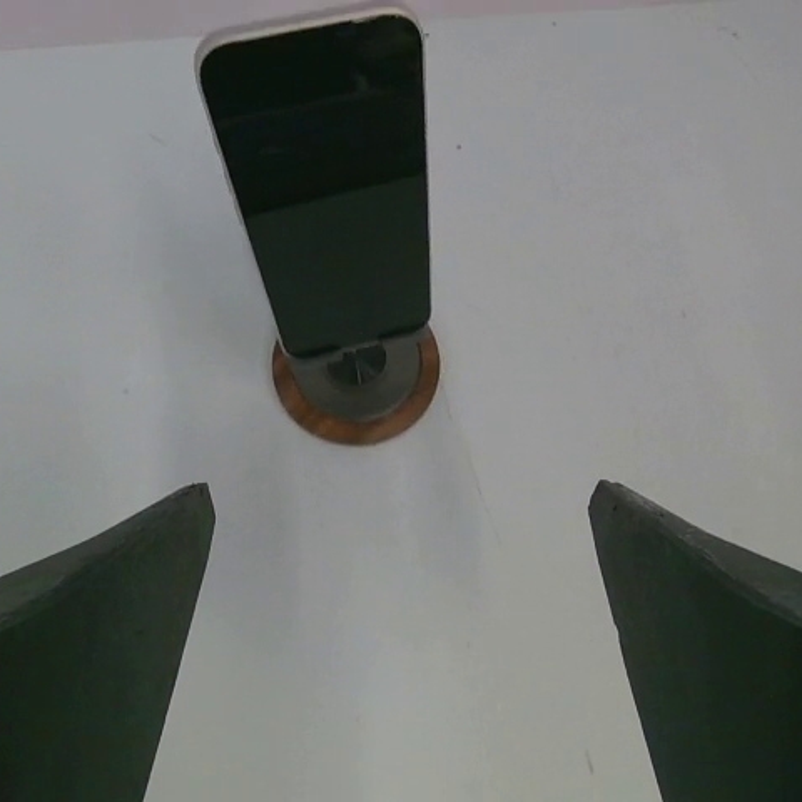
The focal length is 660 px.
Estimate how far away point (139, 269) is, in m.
0.381
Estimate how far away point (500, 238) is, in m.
0.400
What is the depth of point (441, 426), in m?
0.367
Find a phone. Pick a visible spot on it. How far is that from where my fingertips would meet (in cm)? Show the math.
Where the fingertips would meet: at (400, 484), depth ≈ 14.9 cm
Phone: at (314, 99), depth ≈ 20.5 cm
Forward = object depth − fingertip depth = 20.5 − 14.9 = 5.6 cm
Right of the fingertips ≈ -2.8 cm
Down from the fingertips ≈ -11.5 cm
Total distance = √(forward² + right² + down²) = √(5.6² + (-2.8)² + (-11.5)²) = 13.1 cm
